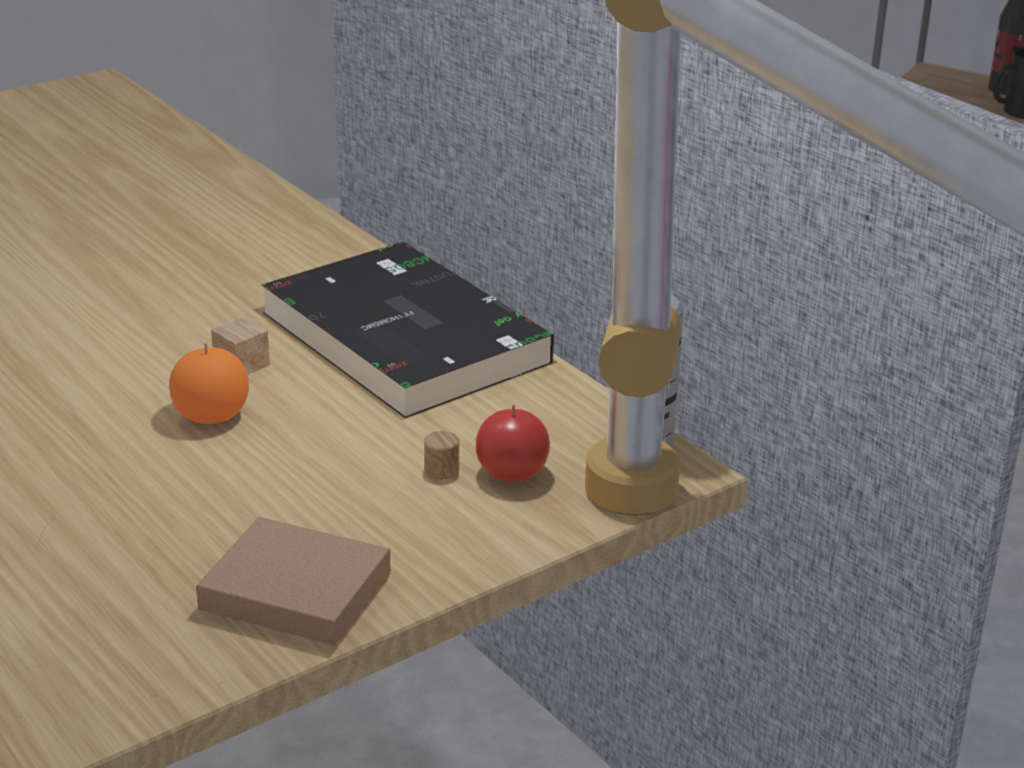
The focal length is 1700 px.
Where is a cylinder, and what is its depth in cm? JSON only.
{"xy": [441, 454], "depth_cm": 138.2}
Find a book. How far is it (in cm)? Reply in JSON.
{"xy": [407, 327], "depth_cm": 155.5}
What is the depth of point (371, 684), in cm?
253.9
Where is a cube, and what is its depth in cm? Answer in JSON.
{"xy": [243, 343], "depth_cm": 152.0}
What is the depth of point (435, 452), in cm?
138.2
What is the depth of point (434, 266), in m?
1.665
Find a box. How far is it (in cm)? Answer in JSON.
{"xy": [294, 580], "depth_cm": 123.7}
